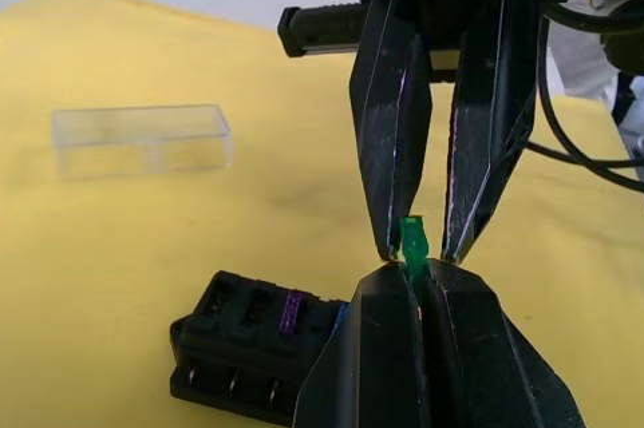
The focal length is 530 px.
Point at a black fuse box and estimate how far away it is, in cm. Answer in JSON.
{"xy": [247, 348], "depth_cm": 18.3}
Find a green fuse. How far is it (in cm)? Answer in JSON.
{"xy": [413, 248], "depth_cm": 9.2}
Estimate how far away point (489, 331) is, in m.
0.07
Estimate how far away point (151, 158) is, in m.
0.30
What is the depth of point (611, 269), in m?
0.31
